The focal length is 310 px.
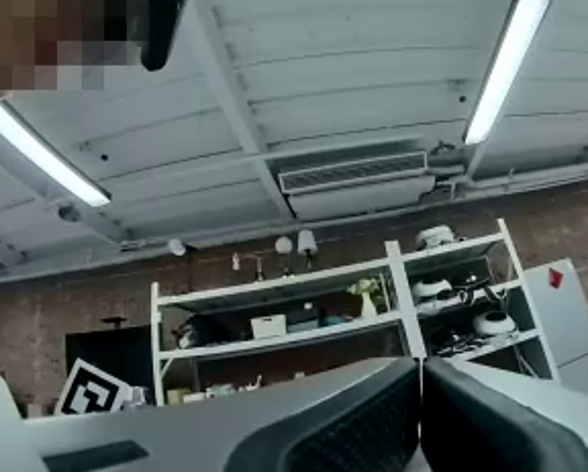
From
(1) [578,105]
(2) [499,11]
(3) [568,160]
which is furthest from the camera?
(3) [568,160]

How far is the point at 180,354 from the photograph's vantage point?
258.2 centimetres

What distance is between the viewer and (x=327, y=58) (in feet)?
6.115

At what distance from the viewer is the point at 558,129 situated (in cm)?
240.1

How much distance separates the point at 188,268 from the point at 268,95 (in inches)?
83.21

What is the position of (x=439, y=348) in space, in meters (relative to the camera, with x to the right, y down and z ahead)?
(1.062, 0.904, 2.144)

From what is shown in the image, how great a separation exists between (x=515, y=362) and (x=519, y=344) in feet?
0.669

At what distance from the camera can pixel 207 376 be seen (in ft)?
9.989

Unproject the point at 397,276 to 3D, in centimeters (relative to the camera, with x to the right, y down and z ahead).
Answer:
(76.9, 32.7, 228.9)

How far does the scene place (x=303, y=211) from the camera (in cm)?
311.1

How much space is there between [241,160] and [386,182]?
127.2 centimetres

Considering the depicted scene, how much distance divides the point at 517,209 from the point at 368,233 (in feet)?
5.881

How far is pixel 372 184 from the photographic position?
274.2 centimetres

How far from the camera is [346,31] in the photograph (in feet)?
5.477

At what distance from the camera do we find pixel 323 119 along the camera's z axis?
7.958ft

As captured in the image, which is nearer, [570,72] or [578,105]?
[570,72]

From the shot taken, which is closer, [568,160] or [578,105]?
[578,105]

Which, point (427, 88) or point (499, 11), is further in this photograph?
point (427, 88)

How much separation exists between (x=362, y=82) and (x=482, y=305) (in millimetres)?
2276

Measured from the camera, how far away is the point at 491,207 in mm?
2976

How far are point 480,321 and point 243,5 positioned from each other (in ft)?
9.088

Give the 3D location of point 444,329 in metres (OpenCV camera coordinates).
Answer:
(1.152, 0.794, 2.247)

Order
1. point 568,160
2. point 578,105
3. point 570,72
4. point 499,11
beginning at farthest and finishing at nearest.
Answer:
point 568,160 → point 578,105 → point 570,72 → point 499,11
